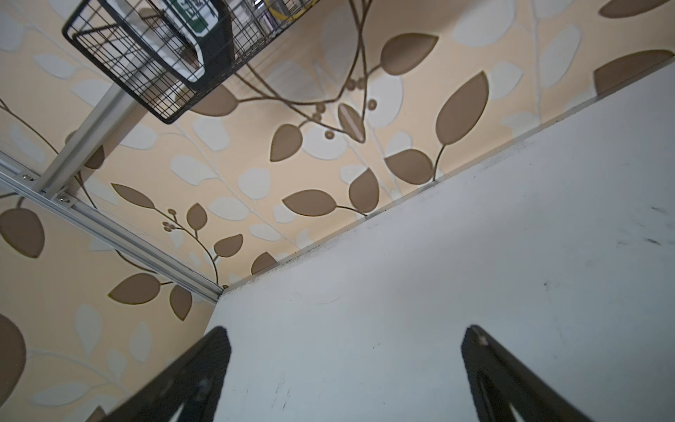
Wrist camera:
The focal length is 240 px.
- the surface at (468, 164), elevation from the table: 0 centimeters
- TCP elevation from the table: 22 centimeters
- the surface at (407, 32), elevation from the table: 24 centimeters
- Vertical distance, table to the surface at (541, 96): 4 centimeters
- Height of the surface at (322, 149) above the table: 17 centimeters
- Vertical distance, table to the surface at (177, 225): 21 centimeters
